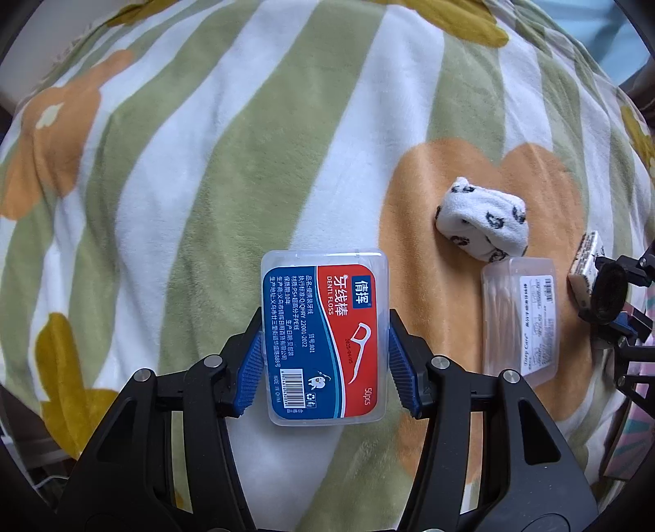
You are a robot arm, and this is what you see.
nearer the camera, the swab box at 520,319 or the spot at pixel 324,64: swab box at 520,319
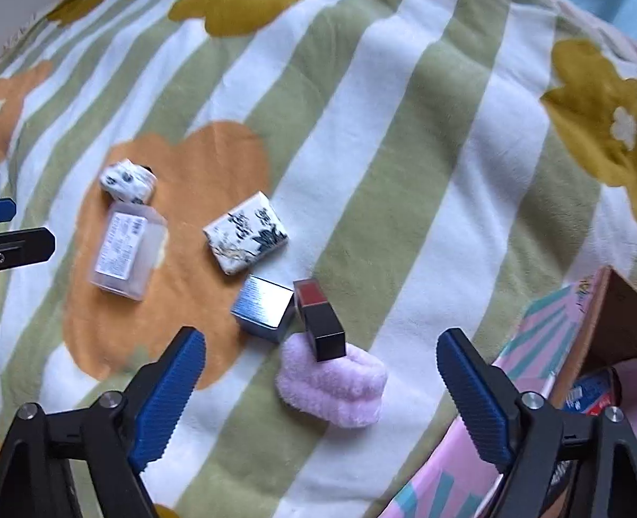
nearer the camera, the cube box at 263,307 or the pink roll at 332,387: pink roll
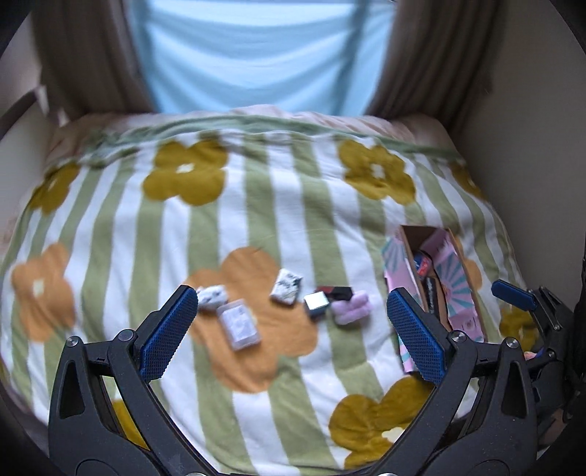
nearer the camera, the spot at pixel 370,91 or the cardboard box at 407,249: cardboard box at 407,249
